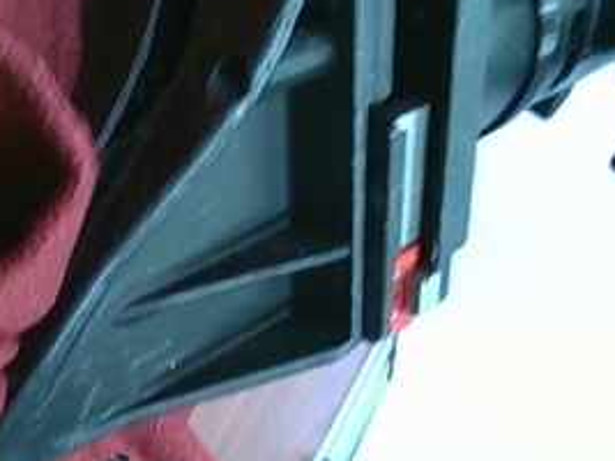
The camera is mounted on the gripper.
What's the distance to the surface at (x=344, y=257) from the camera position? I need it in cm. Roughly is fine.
19 centimeters

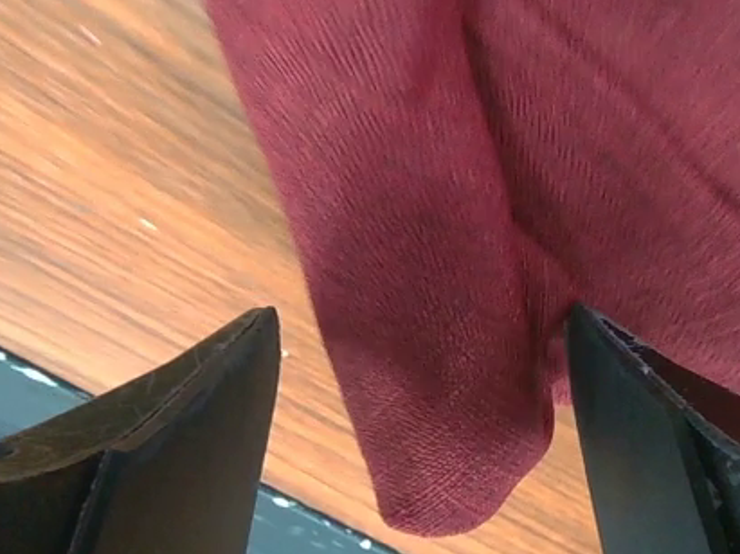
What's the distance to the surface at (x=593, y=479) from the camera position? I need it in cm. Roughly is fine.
13 centimeters

